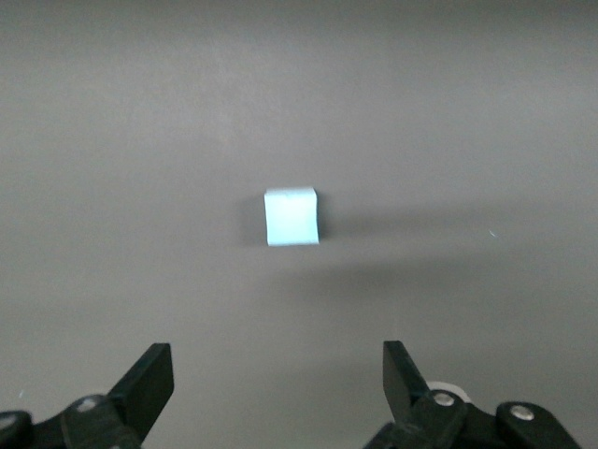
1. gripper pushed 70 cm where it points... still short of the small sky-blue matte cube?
nope
